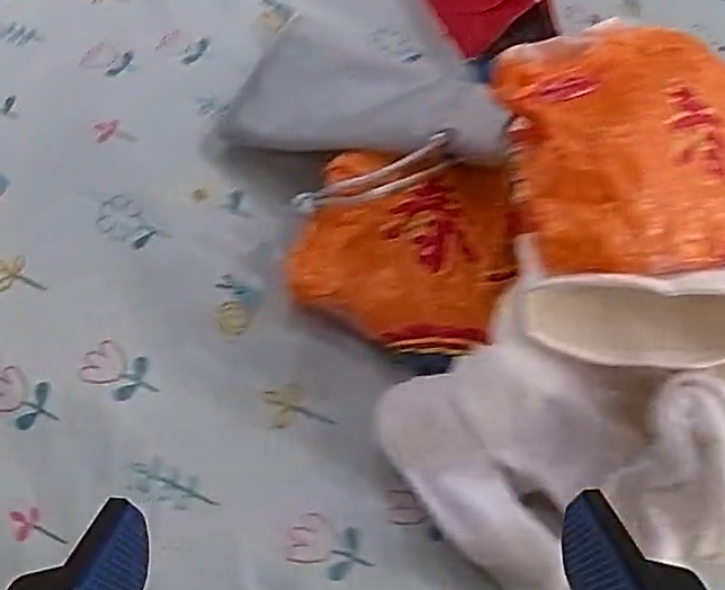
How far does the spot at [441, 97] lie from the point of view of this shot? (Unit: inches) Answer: 9.5 in.
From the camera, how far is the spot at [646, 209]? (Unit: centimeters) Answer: 16.1 cm.
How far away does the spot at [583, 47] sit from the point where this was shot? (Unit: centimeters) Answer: 18.9 cm.
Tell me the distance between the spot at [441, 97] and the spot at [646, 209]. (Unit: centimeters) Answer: 10.3 cm.
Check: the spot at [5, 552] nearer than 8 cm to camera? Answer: No.
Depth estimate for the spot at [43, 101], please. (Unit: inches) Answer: 9.0 in.
